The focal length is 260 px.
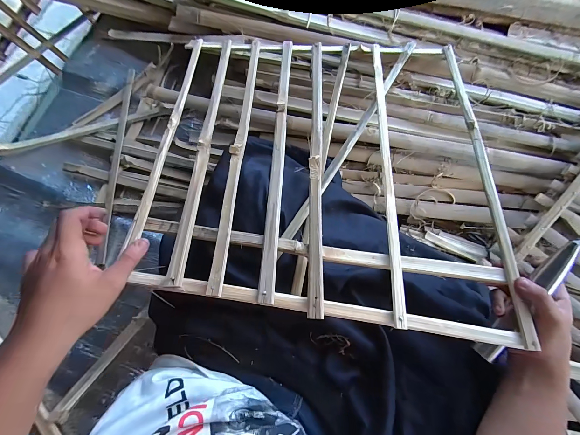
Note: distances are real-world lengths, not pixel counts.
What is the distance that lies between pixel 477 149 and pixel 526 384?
0.319 m

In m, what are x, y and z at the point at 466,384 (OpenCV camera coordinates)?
(0.233, 0.221, 0.344)

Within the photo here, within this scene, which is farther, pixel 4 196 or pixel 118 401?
pixel 4 196

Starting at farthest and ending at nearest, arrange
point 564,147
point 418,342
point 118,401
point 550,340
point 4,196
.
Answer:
point 4,196 → point 564,147 → point 418,342 → point 118,401 → point 550,340

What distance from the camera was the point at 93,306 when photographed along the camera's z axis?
25.9cm

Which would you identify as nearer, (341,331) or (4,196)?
(341,331)

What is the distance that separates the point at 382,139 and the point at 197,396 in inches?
17.43

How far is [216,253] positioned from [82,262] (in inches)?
5.28

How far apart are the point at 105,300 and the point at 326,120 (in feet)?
1.398

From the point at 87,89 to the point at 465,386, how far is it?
42.78 inches

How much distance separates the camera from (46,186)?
0.633 m

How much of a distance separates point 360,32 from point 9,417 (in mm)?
750

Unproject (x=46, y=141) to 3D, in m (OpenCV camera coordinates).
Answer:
(-0.615, -0.193, 0.666)

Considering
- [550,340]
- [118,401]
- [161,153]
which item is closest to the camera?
[550,340]

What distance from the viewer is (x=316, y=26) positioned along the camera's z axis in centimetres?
56.0

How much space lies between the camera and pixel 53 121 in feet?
2.482

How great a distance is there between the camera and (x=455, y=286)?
45.4 centimetres

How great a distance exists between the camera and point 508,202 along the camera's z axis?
0.533 meters

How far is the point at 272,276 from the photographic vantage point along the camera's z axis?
0.329 m

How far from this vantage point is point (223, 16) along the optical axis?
604 mm

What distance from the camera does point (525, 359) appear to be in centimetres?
31.0

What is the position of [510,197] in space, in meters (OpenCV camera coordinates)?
(0.449, -0.041, 0.527)

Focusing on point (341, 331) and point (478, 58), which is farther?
point (478, 58)
